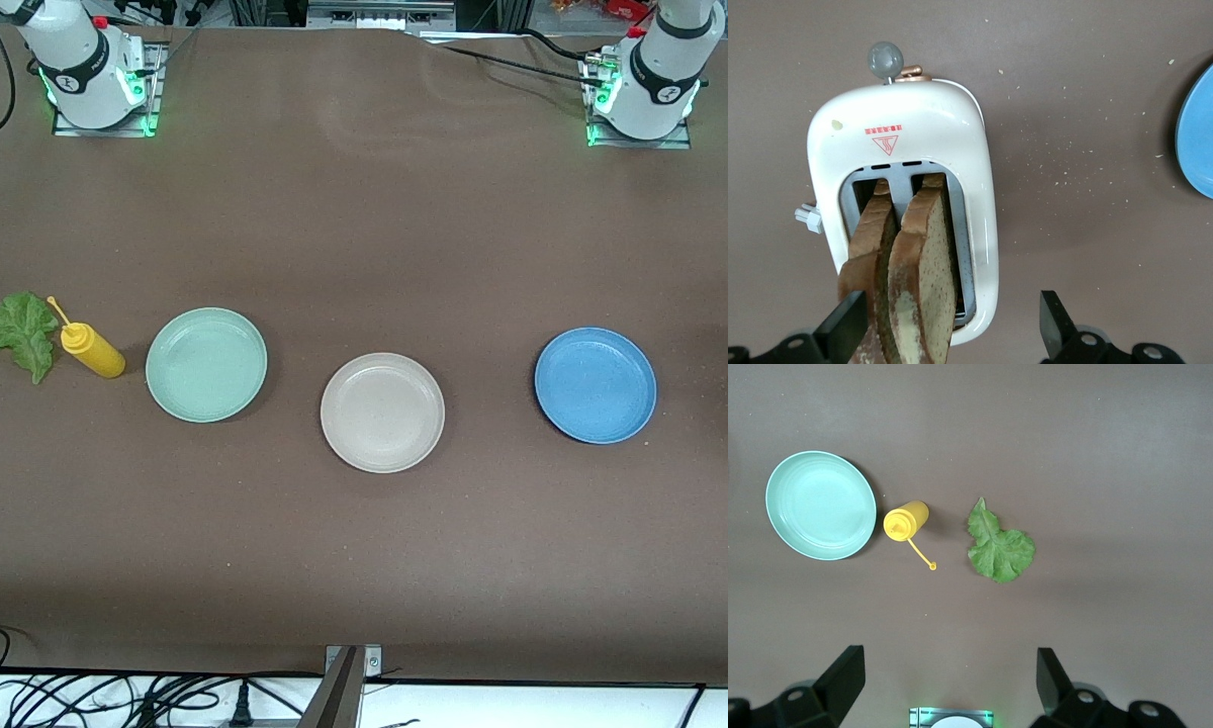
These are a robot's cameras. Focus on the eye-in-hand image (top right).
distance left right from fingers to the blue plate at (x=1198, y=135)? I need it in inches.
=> 11.2 inches right
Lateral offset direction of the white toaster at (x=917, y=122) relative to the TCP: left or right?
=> left
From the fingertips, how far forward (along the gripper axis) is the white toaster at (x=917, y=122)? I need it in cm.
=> 3.5 centimetres
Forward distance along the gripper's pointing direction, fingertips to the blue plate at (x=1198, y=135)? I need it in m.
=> 0.202 metres
